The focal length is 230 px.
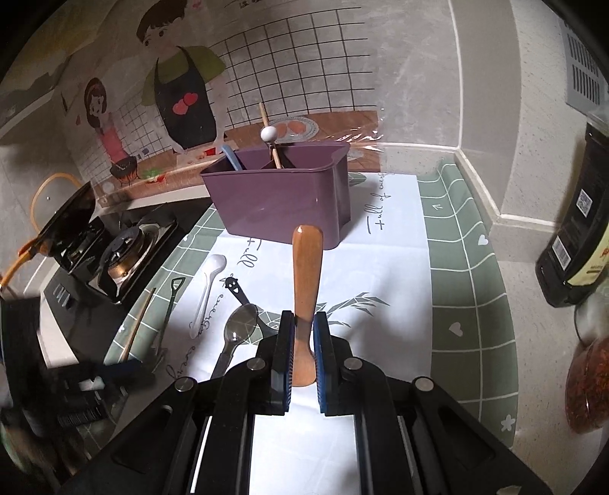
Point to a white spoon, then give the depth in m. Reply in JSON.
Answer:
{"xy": [208, 289], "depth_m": 0.282}

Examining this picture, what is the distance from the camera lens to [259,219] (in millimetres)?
295

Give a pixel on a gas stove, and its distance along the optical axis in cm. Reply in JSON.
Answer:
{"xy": [122, 255], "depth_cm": 33.4}

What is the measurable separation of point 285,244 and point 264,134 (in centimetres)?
14.5

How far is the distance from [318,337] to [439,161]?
0.389 metres

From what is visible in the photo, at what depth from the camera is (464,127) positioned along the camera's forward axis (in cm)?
27.1

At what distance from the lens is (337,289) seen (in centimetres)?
24.5

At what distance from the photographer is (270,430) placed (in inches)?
6.09

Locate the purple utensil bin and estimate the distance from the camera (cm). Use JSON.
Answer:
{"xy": [282, 198], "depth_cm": 25.3}

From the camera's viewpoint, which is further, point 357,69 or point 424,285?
point 357,69

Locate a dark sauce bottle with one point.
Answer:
(579, 240)

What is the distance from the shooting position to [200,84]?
0.347 metres

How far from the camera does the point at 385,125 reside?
0.336 metres

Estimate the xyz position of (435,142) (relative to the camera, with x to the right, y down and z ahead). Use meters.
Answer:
(0.230, -0.203, 0.326)

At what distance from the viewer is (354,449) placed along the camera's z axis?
0.432 feet

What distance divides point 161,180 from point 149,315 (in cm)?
47.2

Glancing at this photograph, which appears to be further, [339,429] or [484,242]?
[484,242]

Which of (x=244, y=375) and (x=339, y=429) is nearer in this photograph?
(x=244, y=375)

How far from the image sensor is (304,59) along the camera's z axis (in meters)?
0.283

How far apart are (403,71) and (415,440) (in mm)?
422

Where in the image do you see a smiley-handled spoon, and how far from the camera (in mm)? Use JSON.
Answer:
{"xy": [240, 297], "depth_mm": 263}

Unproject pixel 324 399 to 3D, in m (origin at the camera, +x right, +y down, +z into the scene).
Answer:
(0.007, 0.045, 0.065)

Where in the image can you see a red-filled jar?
(590, 385)
